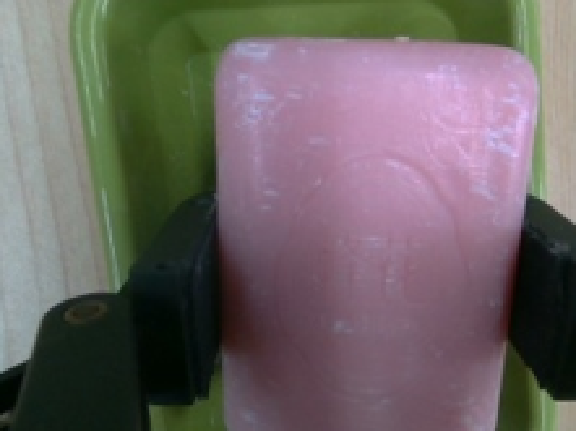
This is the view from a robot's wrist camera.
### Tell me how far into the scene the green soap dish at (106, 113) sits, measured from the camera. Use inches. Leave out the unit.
3.5

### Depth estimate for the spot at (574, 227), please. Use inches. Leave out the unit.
2.9

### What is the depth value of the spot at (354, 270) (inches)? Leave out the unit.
2.8

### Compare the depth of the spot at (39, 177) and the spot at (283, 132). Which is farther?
spot at (39, 177)

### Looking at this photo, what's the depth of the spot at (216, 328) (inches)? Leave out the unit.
3.1

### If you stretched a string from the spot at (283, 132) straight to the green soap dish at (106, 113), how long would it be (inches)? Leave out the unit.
1.6

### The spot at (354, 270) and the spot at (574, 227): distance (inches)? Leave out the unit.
1.5

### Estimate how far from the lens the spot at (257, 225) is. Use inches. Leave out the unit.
2.9

